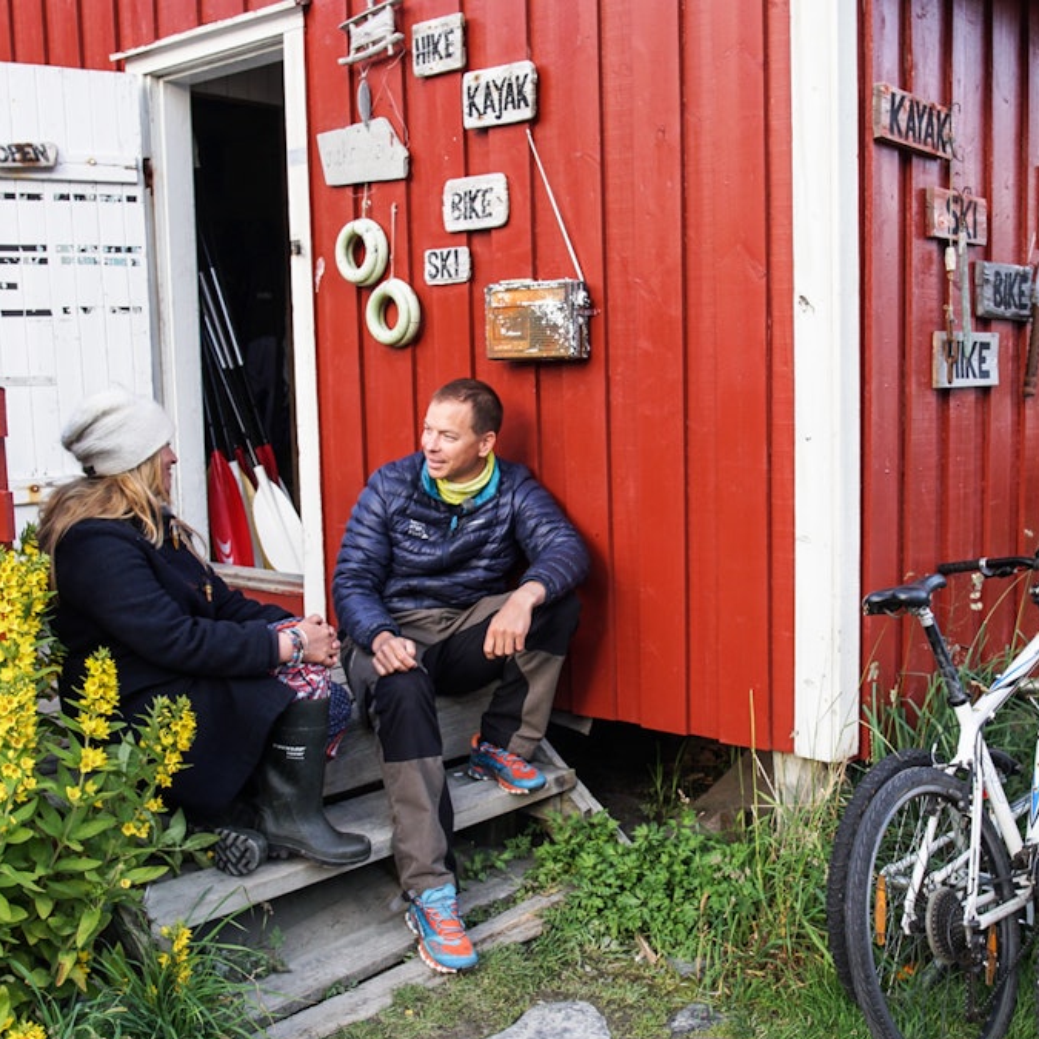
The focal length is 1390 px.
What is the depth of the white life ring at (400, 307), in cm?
450.8
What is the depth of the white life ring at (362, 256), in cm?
459.8
